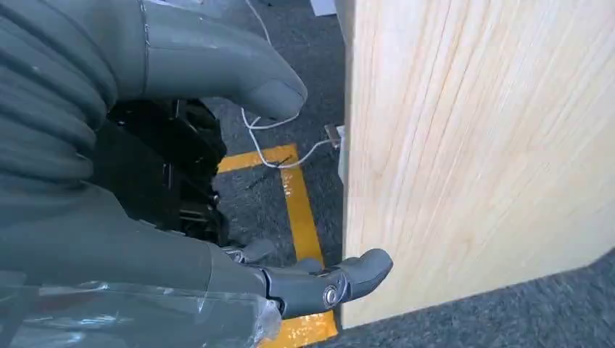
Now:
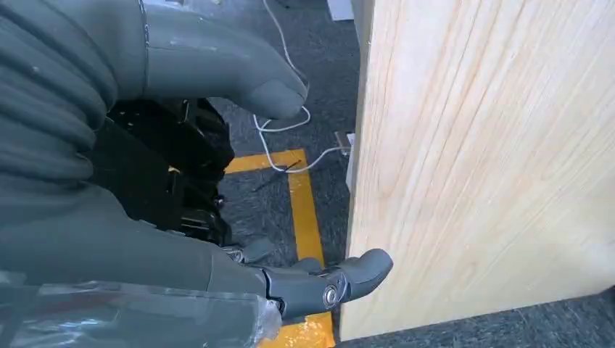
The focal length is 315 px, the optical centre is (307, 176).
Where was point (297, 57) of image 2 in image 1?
[282, 53]
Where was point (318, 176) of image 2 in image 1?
[311, 170]
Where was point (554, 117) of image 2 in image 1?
[534, 88]
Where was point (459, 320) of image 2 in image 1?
[457, 300]
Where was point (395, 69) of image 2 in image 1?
[379, 45]
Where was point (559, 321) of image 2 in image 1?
[553, 294]
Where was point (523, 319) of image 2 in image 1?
[518, 295]
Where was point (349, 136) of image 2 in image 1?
[338, 129]
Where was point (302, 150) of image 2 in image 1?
[292, 145]
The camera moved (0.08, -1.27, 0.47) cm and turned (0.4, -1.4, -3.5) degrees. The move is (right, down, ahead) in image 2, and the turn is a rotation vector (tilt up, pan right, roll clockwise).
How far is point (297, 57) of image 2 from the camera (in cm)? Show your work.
Same point in image 1: (282, 53)
Lens distortion: small
Corrected for the turn = (282, 53) rotated by (-0.4, 1.4, 3.5) degrees = (297, 55)
Disparity in y = 55 − 57 = -2 px, too small to triangulate
Estimated depth ≈ 149.2 cm
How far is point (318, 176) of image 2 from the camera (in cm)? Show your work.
Same point in image 1: (311, 170)
Lens distortion: small
Corrected for the turn = (311, 170) rotated by (-0.4, 1.4, 3.5) degrees = (319, 173)
Disparity in y = 173 − 176 = -3 px, too small to triangulate
Estimated depth ≈ 101.3 cm
